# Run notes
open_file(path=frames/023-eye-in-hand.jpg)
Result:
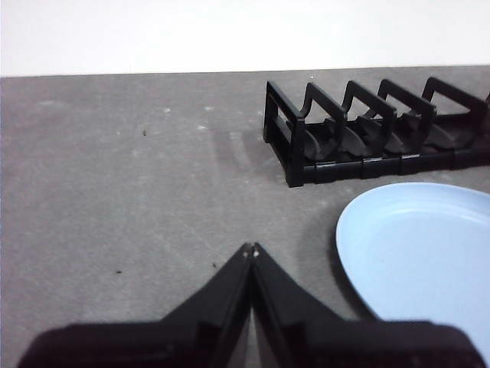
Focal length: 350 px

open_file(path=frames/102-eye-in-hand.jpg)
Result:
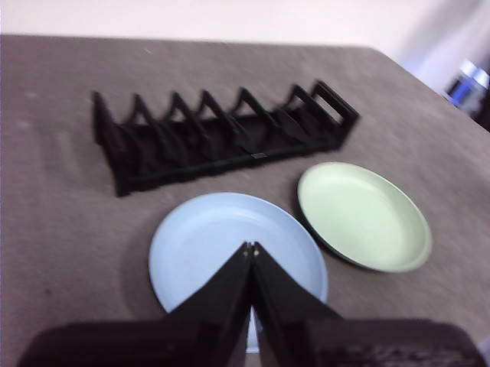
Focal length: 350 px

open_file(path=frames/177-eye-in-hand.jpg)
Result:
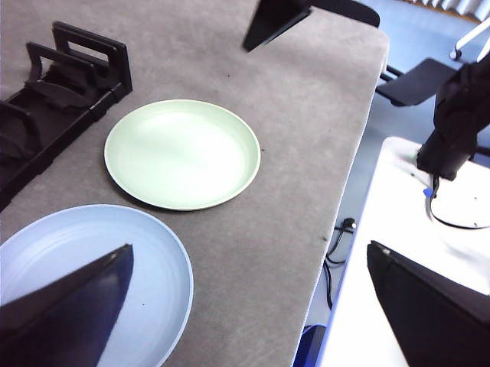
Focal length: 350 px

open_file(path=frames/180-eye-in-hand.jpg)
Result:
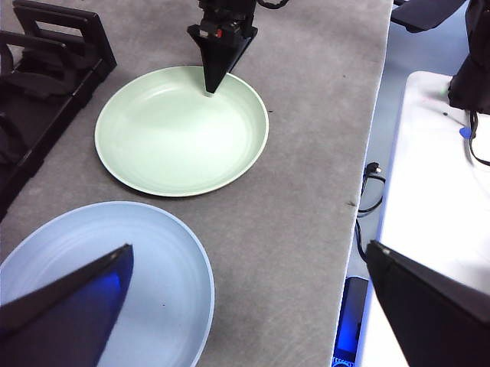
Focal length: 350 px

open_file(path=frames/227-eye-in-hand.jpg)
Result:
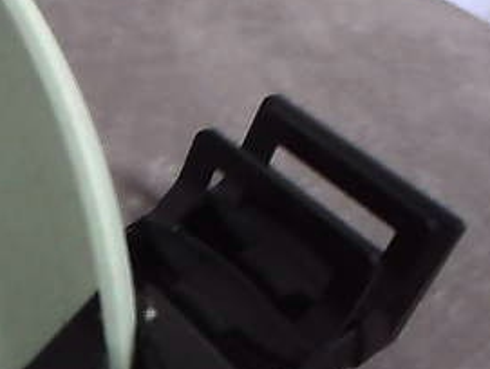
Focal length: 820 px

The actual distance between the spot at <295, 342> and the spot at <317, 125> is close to 116 millimetres.
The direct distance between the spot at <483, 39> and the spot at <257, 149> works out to 469 millimetres.
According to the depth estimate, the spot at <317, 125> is 429 millimetres from the camera.
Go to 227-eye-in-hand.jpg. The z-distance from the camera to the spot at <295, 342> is 374 millimetres.
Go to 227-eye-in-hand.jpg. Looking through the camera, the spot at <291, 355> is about 369 millimetres away.
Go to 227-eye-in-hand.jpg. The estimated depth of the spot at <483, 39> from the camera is 839 millimetres.
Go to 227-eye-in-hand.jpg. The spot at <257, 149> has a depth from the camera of 445 millimetres.
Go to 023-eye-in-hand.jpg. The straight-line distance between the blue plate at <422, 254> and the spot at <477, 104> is 214 millimetres.
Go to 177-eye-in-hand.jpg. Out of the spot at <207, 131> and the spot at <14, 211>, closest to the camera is the spot at <14, 211>.
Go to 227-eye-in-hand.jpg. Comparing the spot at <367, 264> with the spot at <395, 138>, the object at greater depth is the spot at <395, 138>.
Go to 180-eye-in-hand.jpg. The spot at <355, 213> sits 375 millimetres from the camera.
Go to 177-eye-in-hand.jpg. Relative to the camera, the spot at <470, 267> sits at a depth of 434 millimetres.
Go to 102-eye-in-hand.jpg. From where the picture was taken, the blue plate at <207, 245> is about 415 millimetres away.
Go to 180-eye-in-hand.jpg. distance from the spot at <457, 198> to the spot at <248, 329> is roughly 270 millimetres
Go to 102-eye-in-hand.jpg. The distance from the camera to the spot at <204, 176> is 494 millimetres.
